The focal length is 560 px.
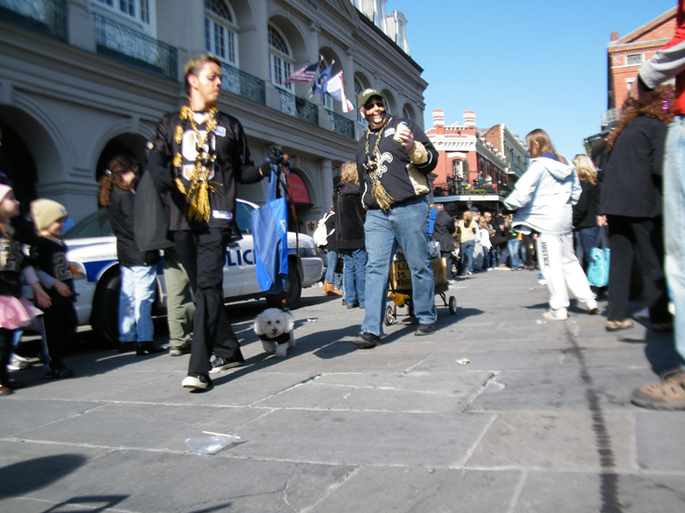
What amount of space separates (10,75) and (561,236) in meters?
10.6

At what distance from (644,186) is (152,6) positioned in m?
14.8

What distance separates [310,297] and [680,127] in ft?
30.8

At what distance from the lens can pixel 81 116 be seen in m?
12.5

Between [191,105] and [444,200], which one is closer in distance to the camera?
[191,105]

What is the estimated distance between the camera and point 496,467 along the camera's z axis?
2.00 m

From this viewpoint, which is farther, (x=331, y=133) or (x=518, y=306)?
(x=331, y=133)

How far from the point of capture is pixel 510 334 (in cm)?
478

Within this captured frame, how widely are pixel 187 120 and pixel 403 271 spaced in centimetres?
301

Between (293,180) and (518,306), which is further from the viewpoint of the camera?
(293,180)

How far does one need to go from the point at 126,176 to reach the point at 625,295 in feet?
15.4

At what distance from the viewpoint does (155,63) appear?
14.8 m

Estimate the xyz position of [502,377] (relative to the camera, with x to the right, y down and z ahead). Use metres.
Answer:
(0.93, 0.70, 3.27)

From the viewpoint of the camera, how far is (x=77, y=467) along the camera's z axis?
8.00 feet

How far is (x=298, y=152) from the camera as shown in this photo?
71.5ft

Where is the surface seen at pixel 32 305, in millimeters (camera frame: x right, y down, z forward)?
(-2602, 414, 4790)

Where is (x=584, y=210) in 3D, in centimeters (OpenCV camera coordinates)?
(292, -56, 678)

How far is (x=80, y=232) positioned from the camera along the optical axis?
20.9 feet

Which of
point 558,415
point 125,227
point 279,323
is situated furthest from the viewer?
point 125,227

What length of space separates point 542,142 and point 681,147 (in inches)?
128

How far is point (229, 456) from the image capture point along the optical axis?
240 centimetres

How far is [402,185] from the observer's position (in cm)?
478

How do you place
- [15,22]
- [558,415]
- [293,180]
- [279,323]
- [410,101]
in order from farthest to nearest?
[410,101] > [293,180] > [15,22] > [279,323] > [558,415]
